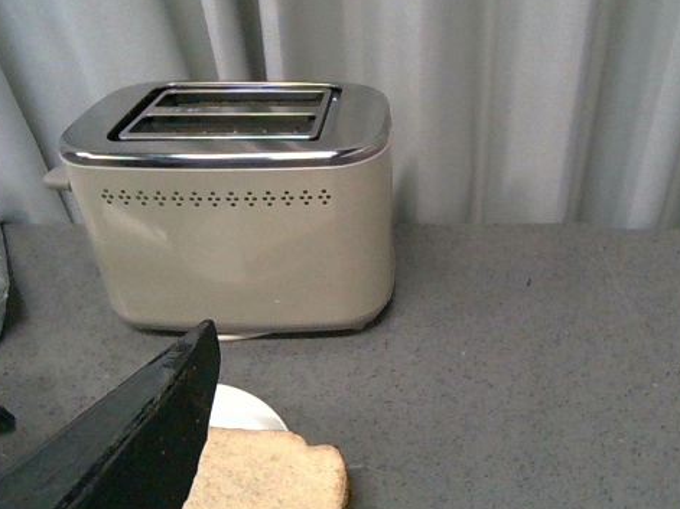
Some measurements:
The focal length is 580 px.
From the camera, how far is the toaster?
419 mm.
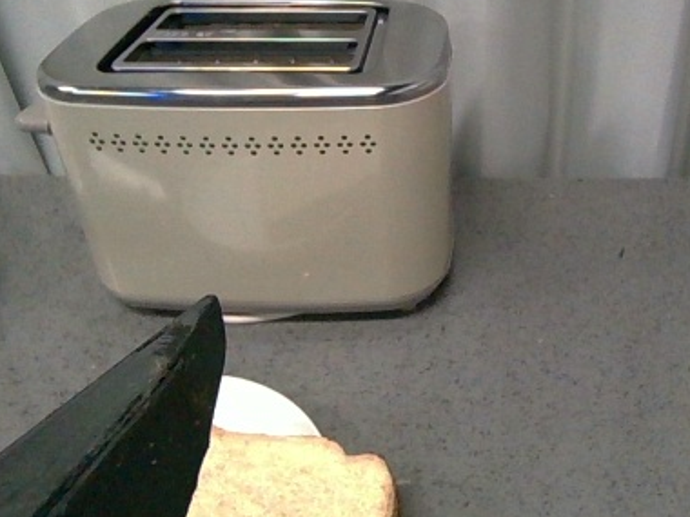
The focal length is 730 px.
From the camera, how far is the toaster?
423 mm.
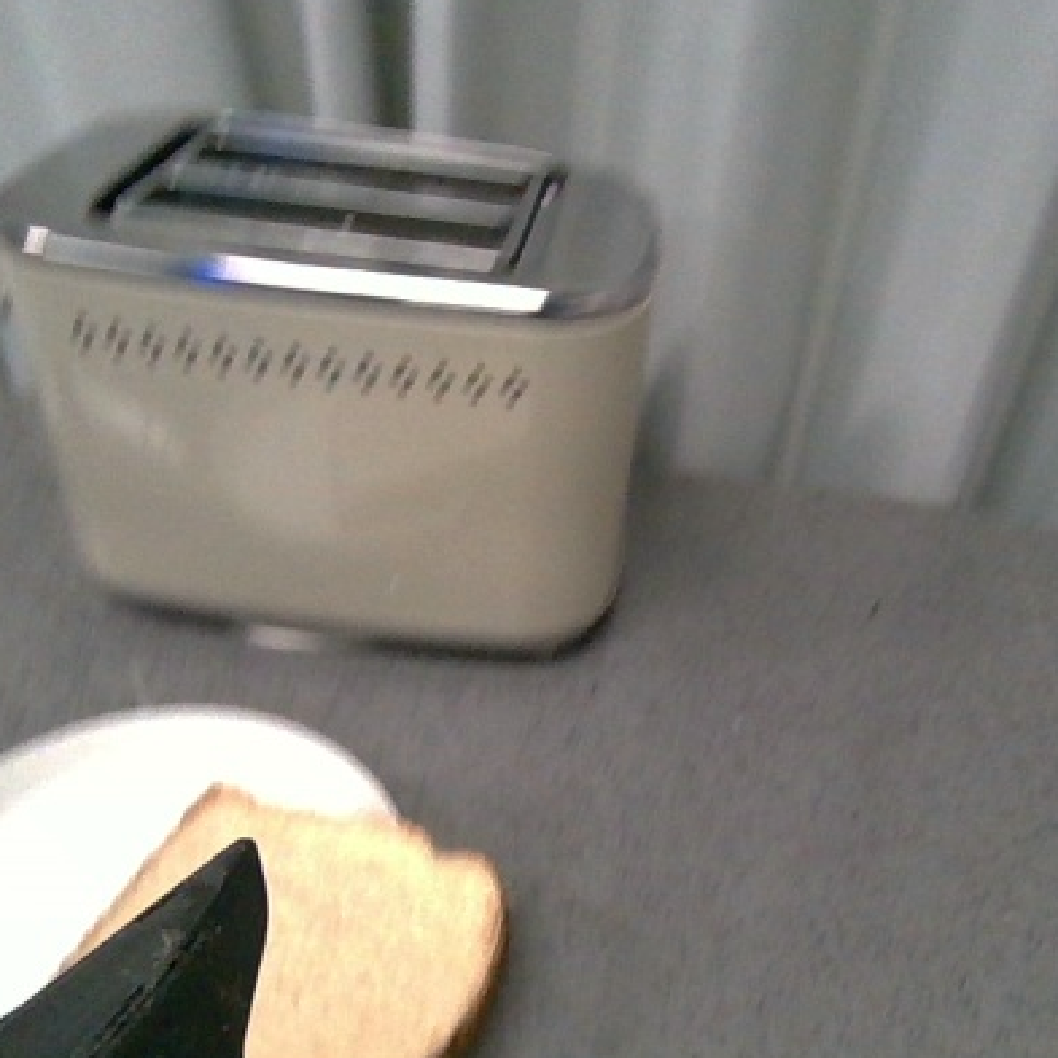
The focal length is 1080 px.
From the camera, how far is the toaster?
387 mm.
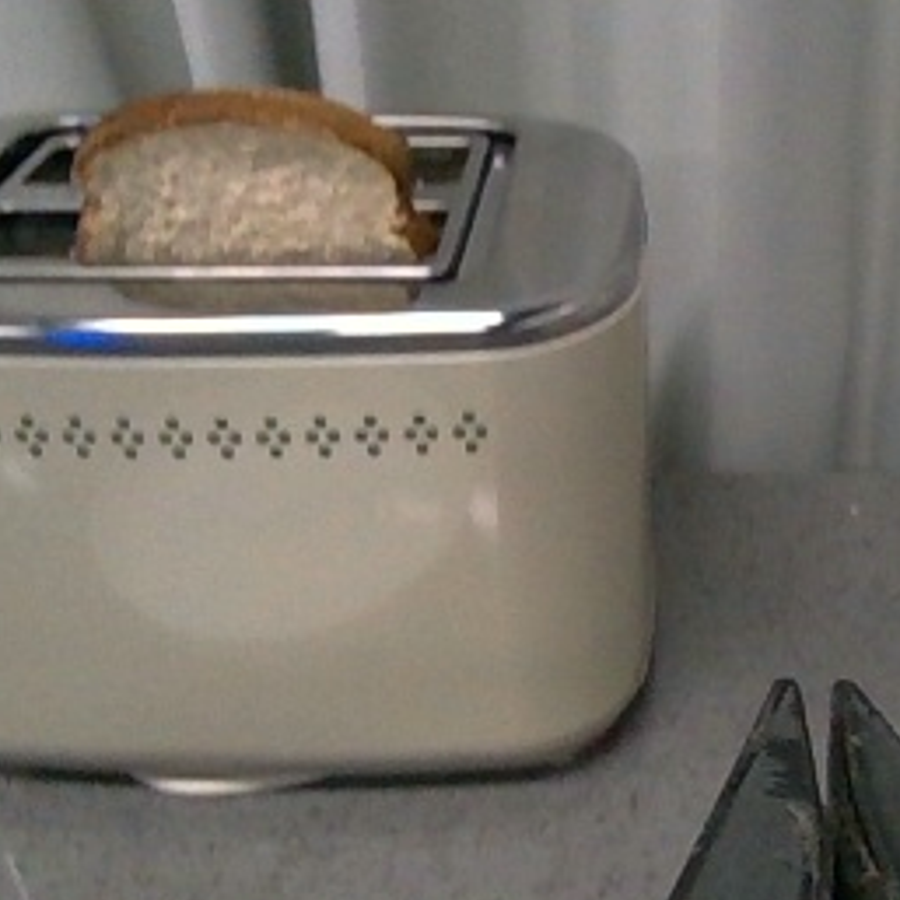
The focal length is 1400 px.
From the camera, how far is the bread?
381 mm.
